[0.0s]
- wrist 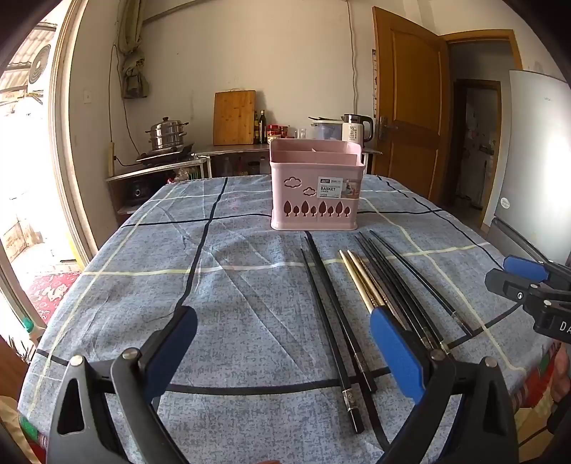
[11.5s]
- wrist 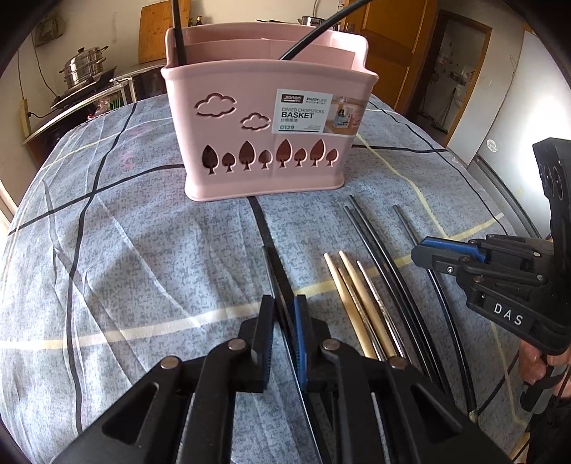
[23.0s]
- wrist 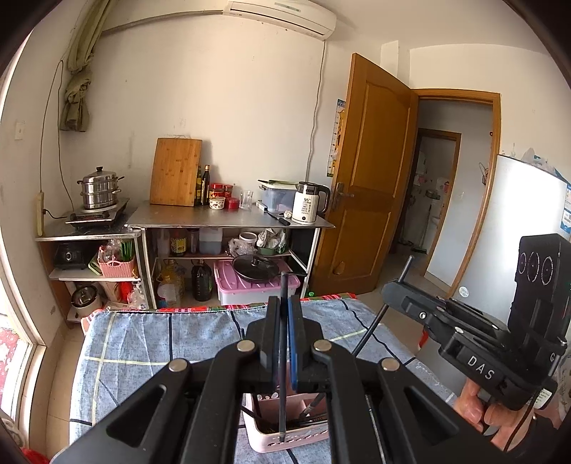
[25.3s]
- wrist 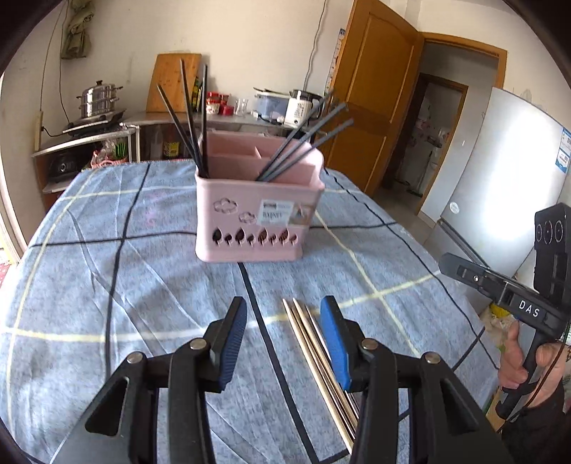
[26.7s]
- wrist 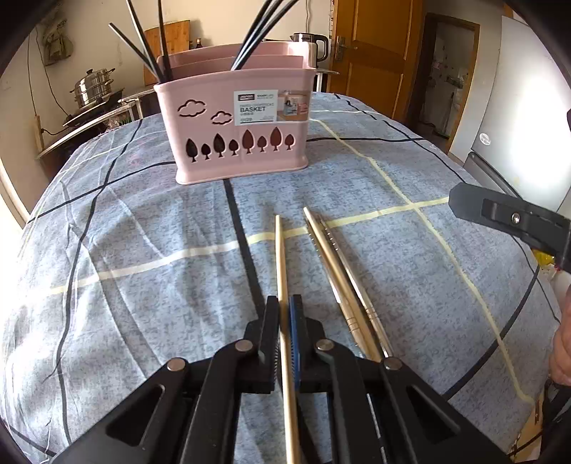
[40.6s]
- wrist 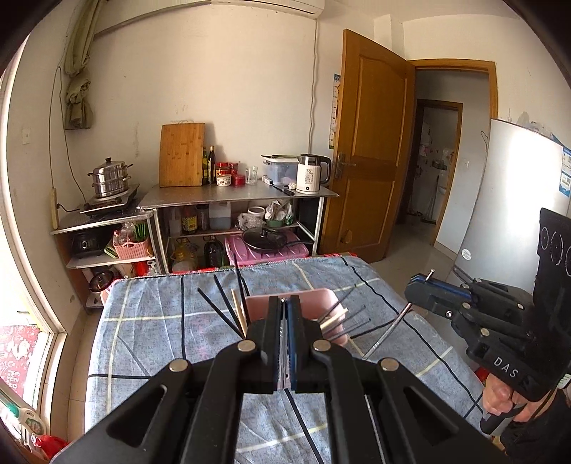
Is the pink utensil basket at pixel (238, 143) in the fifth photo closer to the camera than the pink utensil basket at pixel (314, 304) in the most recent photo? yep
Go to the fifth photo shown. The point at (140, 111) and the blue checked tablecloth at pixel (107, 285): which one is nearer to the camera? blue checked tablecloth at pixel (107, 285)
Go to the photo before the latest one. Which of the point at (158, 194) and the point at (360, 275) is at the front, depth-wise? point at (360, 275)
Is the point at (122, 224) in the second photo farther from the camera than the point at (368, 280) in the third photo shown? nope
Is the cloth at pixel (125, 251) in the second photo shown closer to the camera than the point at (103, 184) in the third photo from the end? yep
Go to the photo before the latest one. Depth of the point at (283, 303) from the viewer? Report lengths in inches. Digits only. 4.8
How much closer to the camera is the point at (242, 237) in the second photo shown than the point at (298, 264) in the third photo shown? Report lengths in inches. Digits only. 56.0
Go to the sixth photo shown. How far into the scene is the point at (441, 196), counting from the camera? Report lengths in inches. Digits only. 123.1
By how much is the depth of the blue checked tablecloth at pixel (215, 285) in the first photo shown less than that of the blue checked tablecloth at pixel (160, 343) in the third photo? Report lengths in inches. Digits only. 6.0
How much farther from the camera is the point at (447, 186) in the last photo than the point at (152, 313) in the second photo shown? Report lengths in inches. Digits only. 80.2
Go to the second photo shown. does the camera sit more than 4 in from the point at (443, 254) yep
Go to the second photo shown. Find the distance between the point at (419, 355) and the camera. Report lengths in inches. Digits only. 4.4
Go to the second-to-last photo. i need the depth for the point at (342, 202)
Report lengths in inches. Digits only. 7.5
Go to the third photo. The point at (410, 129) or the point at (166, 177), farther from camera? point at (410, 129)
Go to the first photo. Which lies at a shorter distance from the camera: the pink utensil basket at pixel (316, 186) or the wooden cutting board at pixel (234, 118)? pink utensil basket
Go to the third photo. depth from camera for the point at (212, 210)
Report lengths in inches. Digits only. 51.6
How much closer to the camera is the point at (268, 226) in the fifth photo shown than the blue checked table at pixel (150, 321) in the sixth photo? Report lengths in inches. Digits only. 9.3
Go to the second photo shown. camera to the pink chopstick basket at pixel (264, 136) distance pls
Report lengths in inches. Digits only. 5.5
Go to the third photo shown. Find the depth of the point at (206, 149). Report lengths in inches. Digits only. 51.2
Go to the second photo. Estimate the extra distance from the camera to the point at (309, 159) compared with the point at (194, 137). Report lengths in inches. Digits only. 1.6
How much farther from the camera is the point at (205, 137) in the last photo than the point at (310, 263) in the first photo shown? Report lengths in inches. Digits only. 41.2
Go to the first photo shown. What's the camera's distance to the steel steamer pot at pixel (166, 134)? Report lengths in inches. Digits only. 45.0
